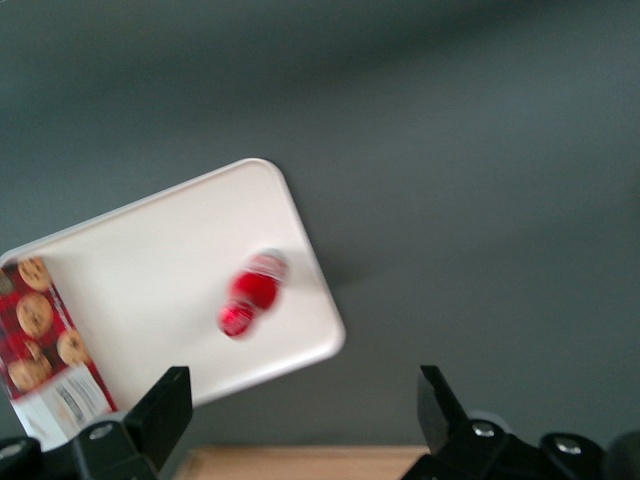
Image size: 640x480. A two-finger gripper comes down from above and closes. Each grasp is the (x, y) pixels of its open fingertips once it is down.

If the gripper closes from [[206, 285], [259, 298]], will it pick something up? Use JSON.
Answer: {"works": false, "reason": "slips"}

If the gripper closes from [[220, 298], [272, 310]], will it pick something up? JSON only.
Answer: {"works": true}

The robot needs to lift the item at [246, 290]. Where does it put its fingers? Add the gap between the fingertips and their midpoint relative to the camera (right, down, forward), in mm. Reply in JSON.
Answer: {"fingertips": [[231, 282], [264, 323]], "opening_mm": 57, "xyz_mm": [-81, 67, 411]}

